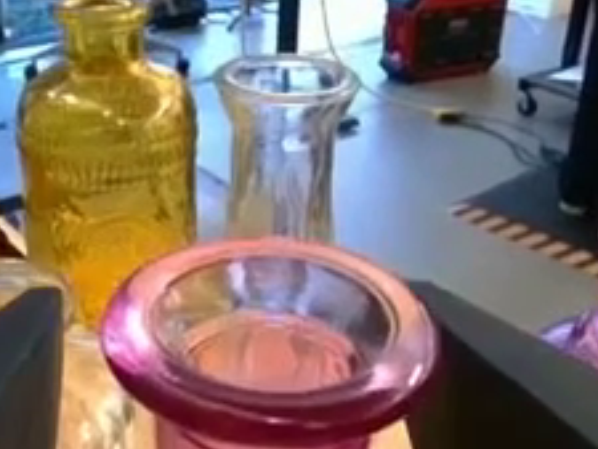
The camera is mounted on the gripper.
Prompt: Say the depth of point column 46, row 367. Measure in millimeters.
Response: 89

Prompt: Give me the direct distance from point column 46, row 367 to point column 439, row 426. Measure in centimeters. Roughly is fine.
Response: 4

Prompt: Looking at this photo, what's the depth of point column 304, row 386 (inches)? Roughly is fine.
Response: 3

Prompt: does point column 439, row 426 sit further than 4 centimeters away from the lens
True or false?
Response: True.

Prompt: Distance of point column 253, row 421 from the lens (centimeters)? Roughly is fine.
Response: 8

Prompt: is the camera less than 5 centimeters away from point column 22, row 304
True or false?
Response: False.

